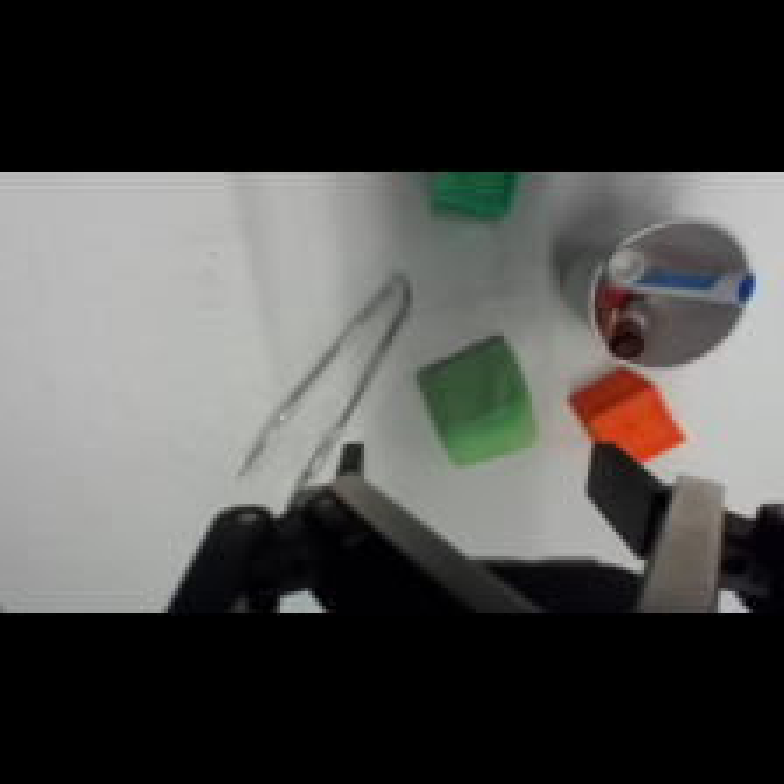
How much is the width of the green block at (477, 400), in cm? roughly 8.2 cm
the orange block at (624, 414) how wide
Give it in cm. roughly 5.9 cm
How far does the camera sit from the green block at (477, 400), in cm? roughly 35.8 cm
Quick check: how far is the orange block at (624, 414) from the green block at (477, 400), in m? roughly 0.117 m
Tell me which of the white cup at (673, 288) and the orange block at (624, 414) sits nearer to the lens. the white cup
